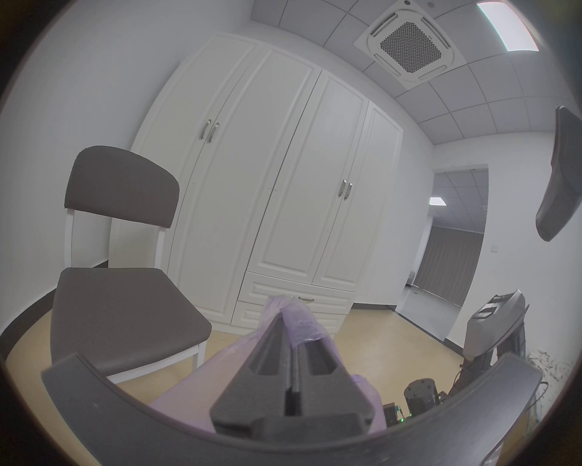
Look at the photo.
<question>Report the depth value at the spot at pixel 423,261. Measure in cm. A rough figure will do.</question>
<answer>482 cm</answer>
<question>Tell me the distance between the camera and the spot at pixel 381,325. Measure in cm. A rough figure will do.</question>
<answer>150 cm</answer>
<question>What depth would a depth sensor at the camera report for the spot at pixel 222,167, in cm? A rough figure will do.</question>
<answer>68 cm</answer>
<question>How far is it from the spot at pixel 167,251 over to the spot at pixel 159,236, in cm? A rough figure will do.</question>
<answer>23 cm</answer>
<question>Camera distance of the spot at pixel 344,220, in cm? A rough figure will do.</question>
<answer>92 cm</answer>
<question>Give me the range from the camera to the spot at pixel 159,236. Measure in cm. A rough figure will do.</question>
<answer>48 cm</answer>
